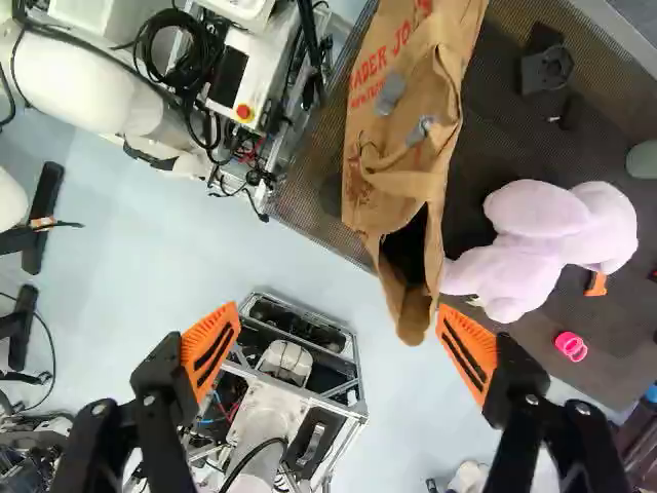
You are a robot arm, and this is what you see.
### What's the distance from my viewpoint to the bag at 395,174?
About 23.1cm

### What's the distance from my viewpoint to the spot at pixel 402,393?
About 142.3cm

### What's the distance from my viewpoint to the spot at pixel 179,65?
About 61.8cm

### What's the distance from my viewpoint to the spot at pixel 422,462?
About 155.0cm

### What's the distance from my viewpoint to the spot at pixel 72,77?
About 29.4cm

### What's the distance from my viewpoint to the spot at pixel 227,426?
About 83.3cm

